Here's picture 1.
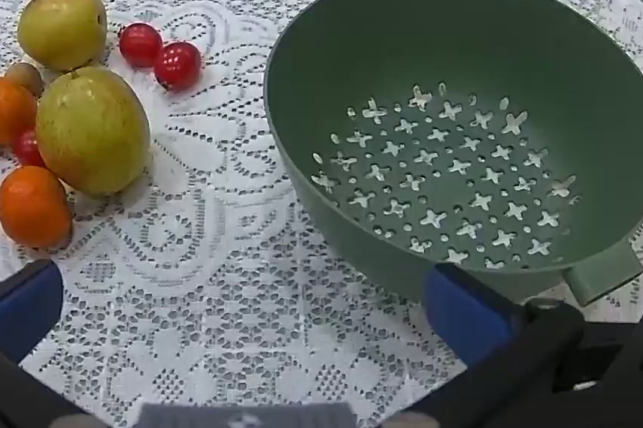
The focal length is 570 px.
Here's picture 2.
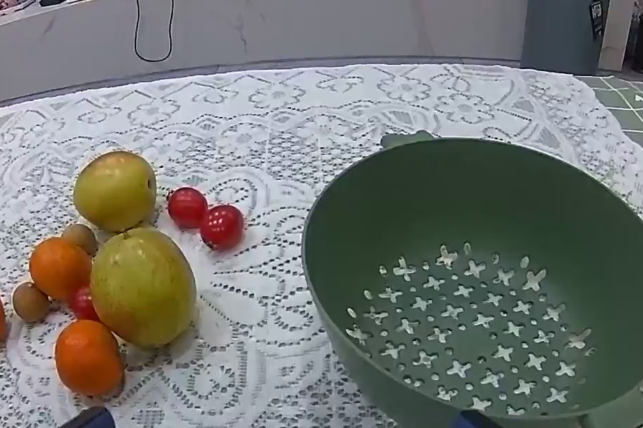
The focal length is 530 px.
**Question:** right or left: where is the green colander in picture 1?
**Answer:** Right.

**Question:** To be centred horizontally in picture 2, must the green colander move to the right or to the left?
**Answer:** Left.

